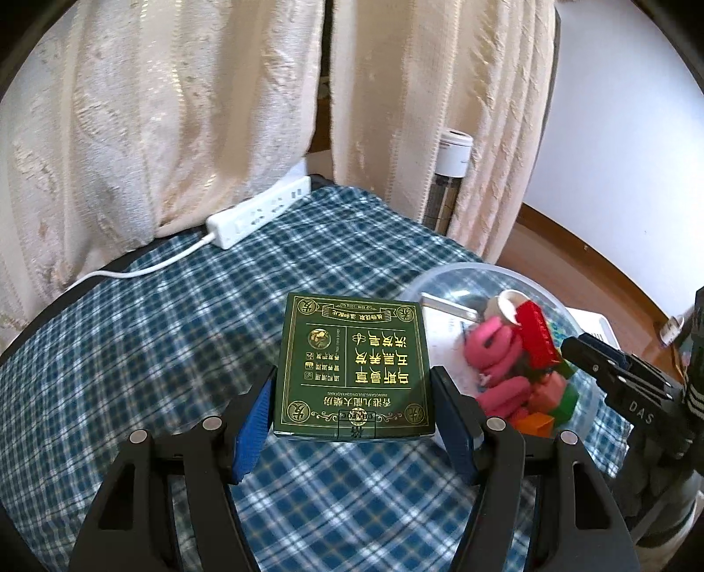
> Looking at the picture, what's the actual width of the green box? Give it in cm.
~6.4 cm
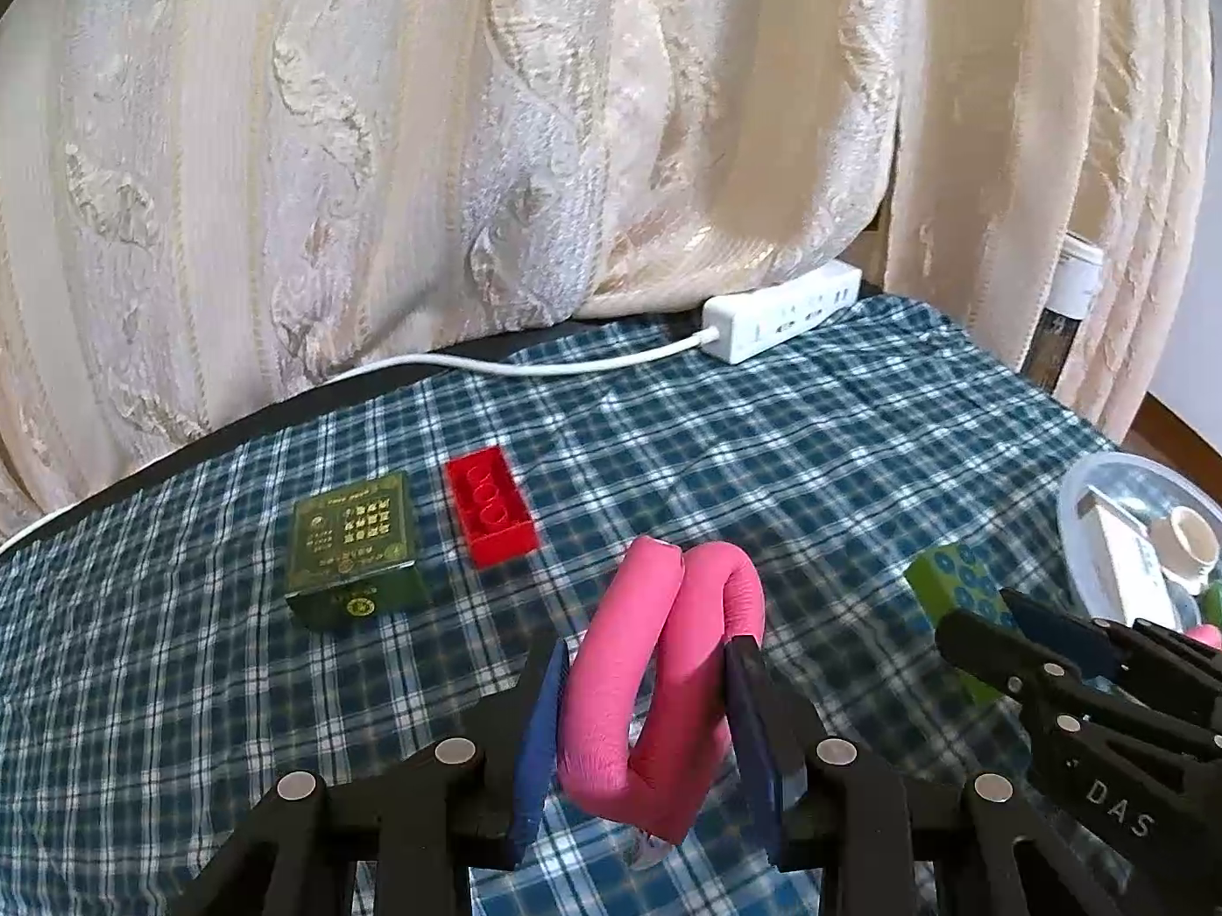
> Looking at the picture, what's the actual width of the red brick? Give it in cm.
~3.4 cm
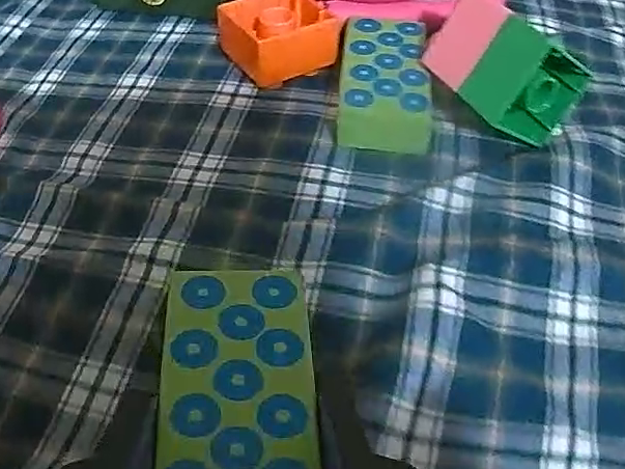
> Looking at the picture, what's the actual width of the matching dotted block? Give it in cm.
~3.0 cm
